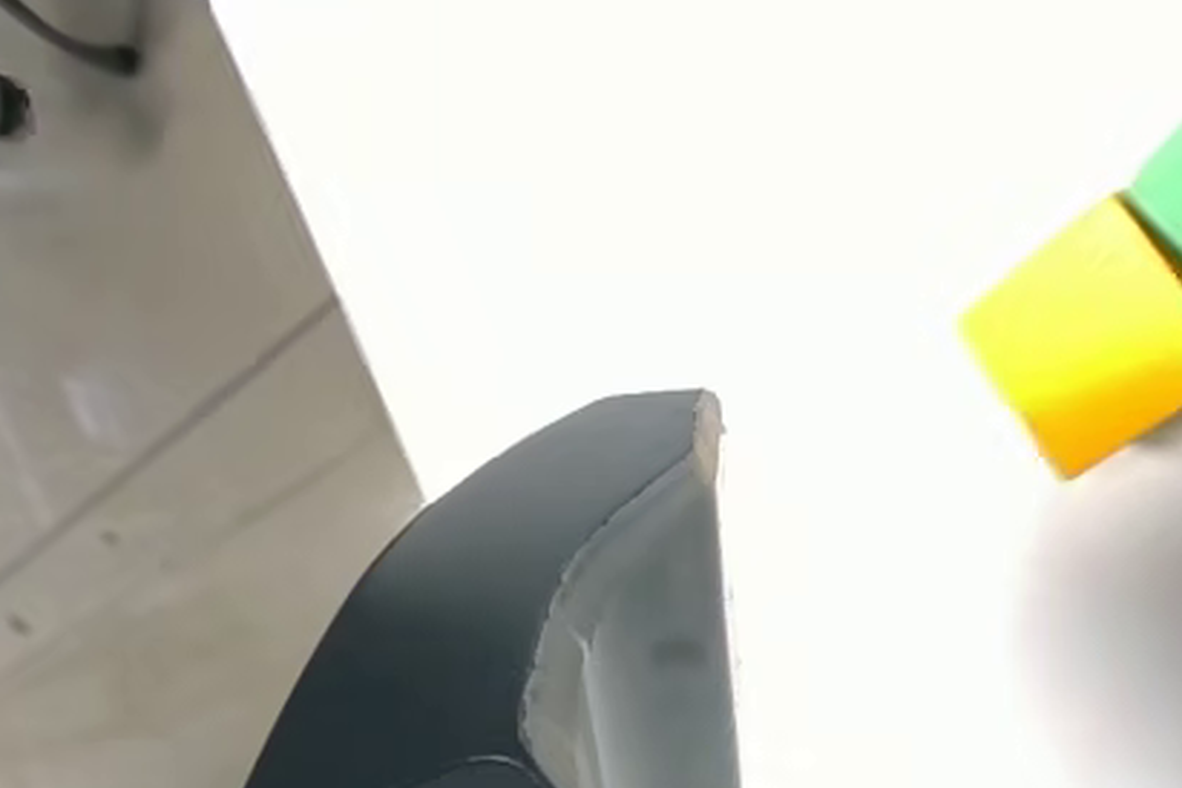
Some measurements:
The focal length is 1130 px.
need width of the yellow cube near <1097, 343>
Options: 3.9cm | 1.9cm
3.9cm
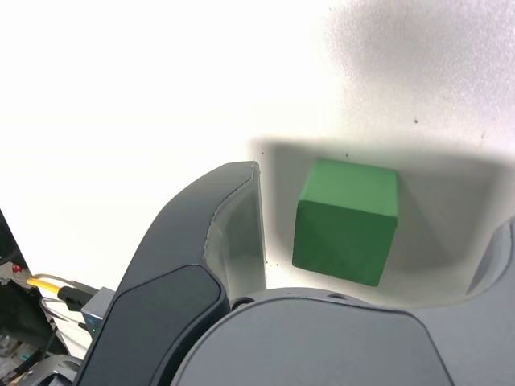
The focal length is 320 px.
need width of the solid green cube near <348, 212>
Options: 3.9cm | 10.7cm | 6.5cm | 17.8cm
3.9cm
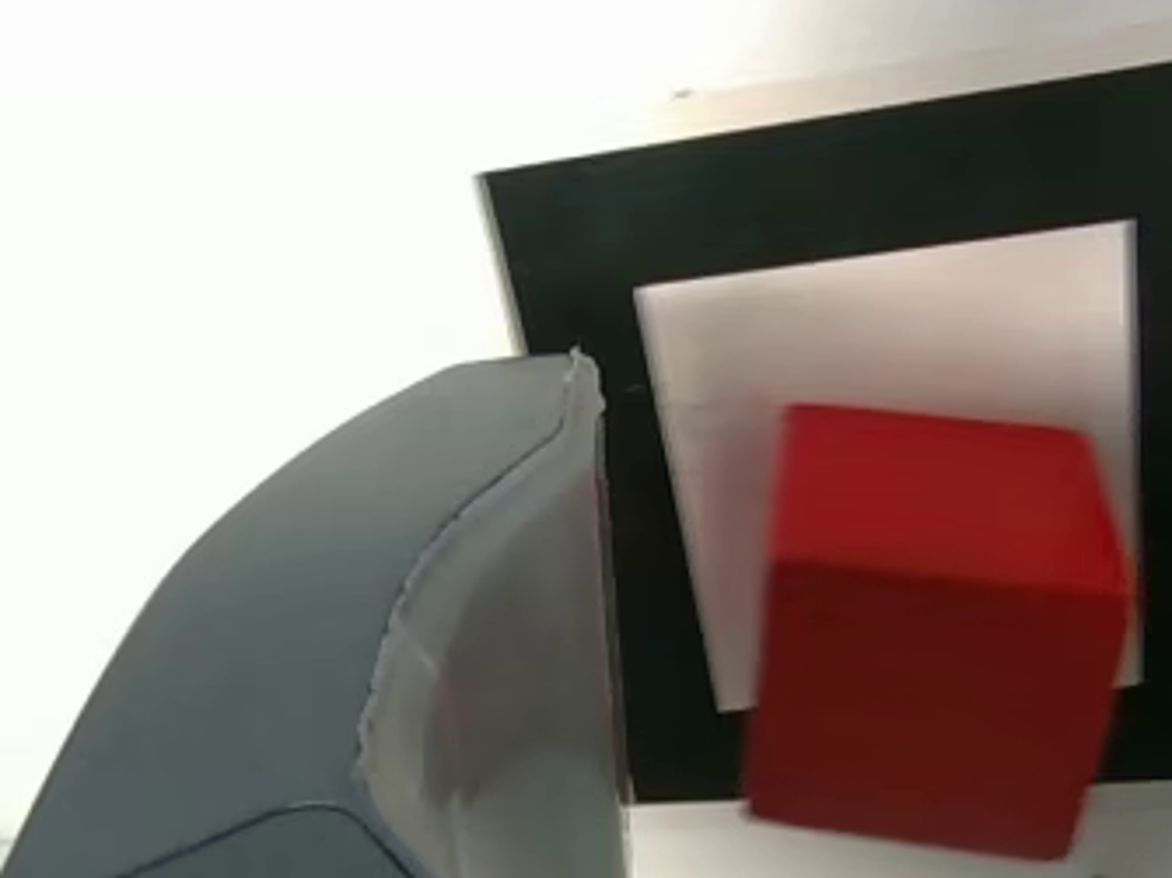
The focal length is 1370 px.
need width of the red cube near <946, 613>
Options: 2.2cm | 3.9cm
3.9cm
